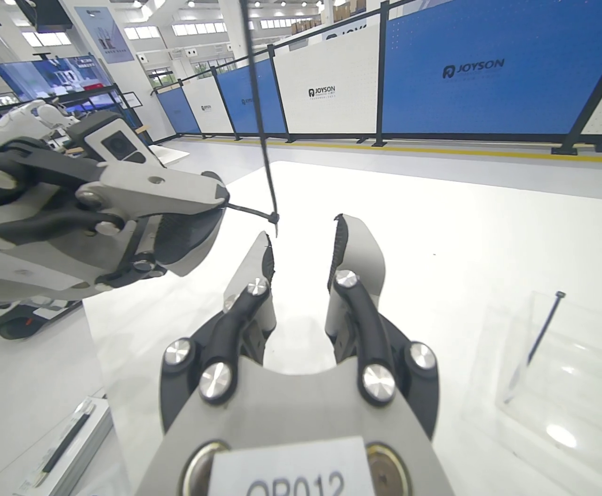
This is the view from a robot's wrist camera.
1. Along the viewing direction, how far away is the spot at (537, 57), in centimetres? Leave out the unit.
143.2
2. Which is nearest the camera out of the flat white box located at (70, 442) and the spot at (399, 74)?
flat white box located at (70, 442)
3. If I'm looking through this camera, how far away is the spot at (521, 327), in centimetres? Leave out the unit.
20.2
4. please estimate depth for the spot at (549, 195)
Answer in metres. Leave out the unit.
0.330
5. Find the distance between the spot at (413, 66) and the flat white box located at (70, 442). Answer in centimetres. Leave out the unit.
307.8
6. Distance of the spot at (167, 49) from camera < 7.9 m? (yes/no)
yes
